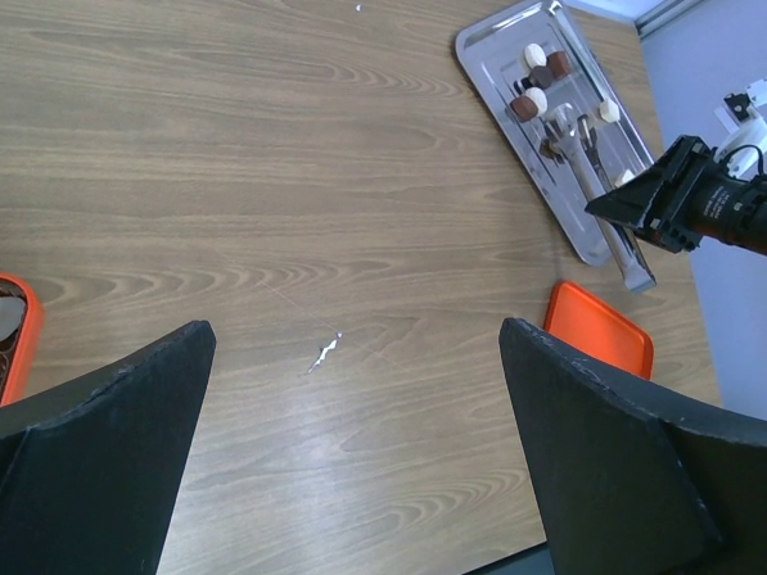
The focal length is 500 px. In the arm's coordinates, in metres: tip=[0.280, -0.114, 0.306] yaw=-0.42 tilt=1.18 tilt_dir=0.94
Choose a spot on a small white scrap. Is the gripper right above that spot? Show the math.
Small white scrap: pixel (334, 343)
Spot straight below the gripper: (195, 375)
Error right in the picture ≈ 0.125 m
Error up in the picture ≈ 0.032 m
Picture right, in the arm's axes = (cos(yaw), sin(yaw)) = (cos(-0.42), sin(-0.42)) = (0.913, -0.408)
Picture up, in the arm's axes = (-sin(yaw), cos(yaw)) = (0.408, 0.913)
Move = error right · picture right + error up · picture up = 0.125 · (0.913, -0.408) + 0.032 · (0.408, 0.913) = (0.127, -0.022) m
Target = tip + move = (0.280, -0.114) + (0.127, -0.022) = (0.407, -0.136) m
Distance to move = √(0.127² + (-0.022)²) = 0.129 m
Lined up (within 0.02 m)? 0.129 ≥ 0.02, so no
